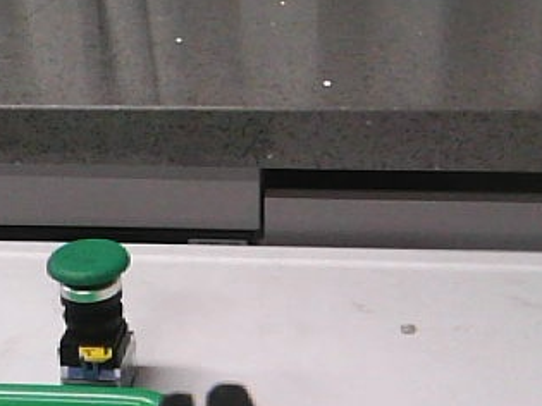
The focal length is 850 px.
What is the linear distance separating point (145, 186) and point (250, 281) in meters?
0.097

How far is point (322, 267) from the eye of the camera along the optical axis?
0.535m

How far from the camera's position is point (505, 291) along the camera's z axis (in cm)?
51.2

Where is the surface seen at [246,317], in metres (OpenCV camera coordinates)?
(-0.014, 0.065, 0.482)

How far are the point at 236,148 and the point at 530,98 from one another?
0.177 metres

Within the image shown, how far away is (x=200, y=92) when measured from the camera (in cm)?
54.3

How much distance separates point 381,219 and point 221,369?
6.73 inches

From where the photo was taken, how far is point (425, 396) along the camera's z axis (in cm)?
42.0

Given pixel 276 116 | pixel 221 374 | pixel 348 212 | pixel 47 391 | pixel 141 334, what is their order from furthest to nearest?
pixel 348 212
pixel 276 116
pixel 141 334
pixel 221 374
pixel 47 391

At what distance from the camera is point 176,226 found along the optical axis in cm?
56.6

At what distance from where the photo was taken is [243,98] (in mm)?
528

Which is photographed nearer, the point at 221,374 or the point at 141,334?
the point at 221,374

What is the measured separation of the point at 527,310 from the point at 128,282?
23.3cm

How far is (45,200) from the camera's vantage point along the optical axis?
0.557 m

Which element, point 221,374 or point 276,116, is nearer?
point 221,374

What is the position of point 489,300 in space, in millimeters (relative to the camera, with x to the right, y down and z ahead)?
(125, 56, 502)

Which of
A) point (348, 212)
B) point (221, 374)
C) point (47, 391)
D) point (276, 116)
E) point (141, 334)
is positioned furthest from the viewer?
point (348, 212)

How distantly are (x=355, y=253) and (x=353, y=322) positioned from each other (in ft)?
0.265

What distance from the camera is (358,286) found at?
1.687 feet

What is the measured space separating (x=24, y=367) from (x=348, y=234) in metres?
0.230

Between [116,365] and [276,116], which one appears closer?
[116,365]

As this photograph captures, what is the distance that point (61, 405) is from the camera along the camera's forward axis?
1.214 ft

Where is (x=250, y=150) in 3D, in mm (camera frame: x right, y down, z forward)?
(-13, -32, 521)
